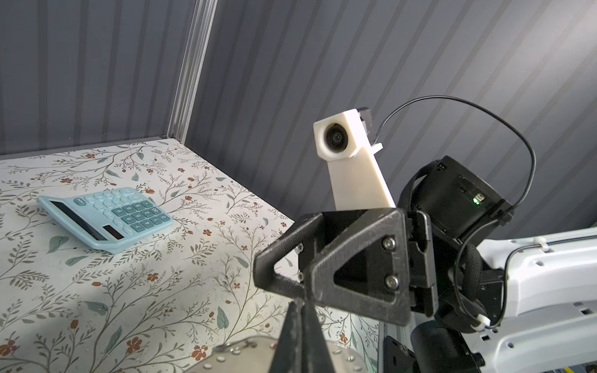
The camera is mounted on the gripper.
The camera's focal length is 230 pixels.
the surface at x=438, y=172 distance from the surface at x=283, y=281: 17 cm.
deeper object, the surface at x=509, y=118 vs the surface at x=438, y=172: The surface at x=509, y=118.
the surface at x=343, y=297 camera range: 12 cm.
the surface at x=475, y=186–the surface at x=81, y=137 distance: 73 cm.
